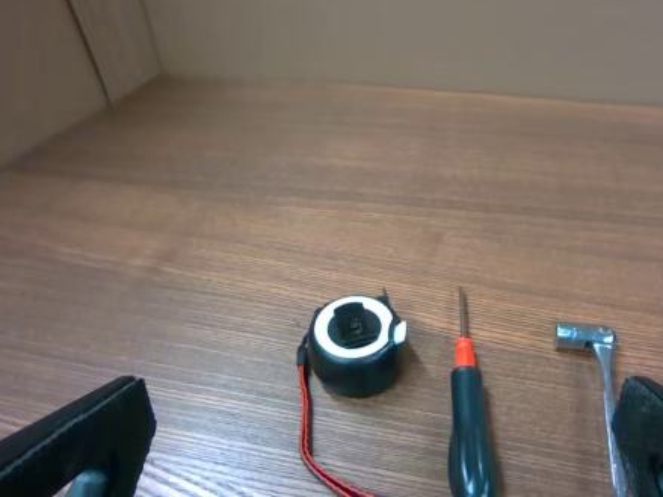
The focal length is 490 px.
Q: Horizontal alignment with the screwdriver requires moving which way, left or right?
A: right
Q: How far are the pincers' tips from the round black tape reel (centimeters)?
A: 17.9 centimeters
Q: Along the gripper frame's vertical axis, how far is the screwdriver from where the gripper points (centimeters)?
A: down: 12.5 centimeters
